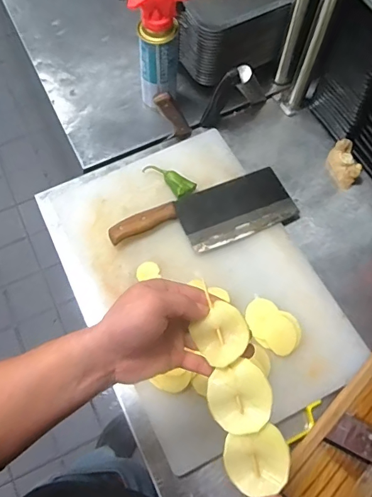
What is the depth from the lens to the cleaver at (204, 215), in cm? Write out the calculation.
Edges: (112, 244), (280, 182)
Actual size parallel to the image plane ≈ 29.4 cm
Size in pixels = √((280 − 112)² + (244 − 182)²) = 179 px
Focal length ≈ 430 px
Depth = focal length × actual size / size in pixels = 430 × 29.4 / 179 = 70.6 cm
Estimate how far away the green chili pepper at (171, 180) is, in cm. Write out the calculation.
Edges: (146, 165), (192, 193)
Actual size parallel to the image plane ≈ 9.2 cm
Size in pixels = √((192 − 146)² + (193 − 165)²) = 54 px
Depth = focal length × actual size / size in pixels = 430 × 9.2 / 54 = 73.3 cm
